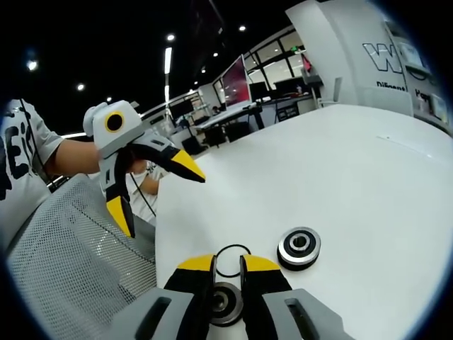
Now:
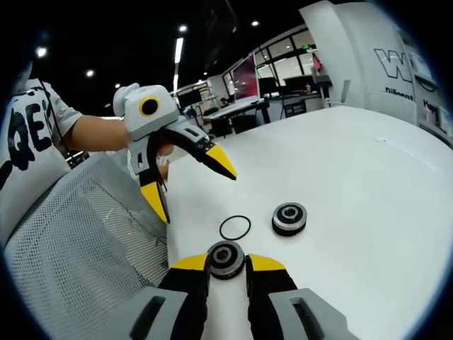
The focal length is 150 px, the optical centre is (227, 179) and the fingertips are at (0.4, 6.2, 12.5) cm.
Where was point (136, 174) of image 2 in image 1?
[104, 191]
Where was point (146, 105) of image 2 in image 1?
[110, 121]
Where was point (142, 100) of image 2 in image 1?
[107, 116]
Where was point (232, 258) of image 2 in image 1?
[231, 304]
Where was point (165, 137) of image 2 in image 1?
[135, 152]
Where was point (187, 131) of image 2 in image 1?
[153, 142]
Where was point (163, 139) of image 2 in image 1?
[133, 155]
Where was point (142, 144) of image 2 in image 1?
[111, 161]
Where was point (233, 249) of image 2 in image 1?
[229, 294]
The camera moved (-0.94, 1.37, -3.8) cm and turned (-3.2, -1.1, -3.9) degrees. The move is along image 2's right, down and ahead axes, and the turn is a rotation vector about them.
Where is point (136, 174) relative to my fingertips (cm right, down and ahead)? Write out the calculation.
Same point in image 1: (104, 191)
Lens distortion: too large to triangulate
Depth ≈ 15.9 cm
Right of the camera ≈ -11.1 cm
Down from the camera ≈ -0.7 cm
Offset = (right, down, depth) - fingertips = (-11.1, -0.7, 15.9) - (0.4, 6.2, 12.5) = (-11.5, -6.9, 3.4) cm
Would the fingertips close on that exact spot? no
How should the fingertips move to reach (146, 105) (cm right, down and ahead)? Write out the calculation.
Same point in image 1: (110, 121)
Lens distortion: too large to triangulate
Depth ≈ 15.5 cm
Right of the camera ≈ -10.6 cm
Down from the camera ≈ -9.7 cm
Offset = (right, down, depth) - fingertips = (-10.6, -9.7, 15.5) - (0.4, 6.2, 12.5) = (-11.0, -15.9, 3.0) cm
Would the fingertips close on that exact spot? no
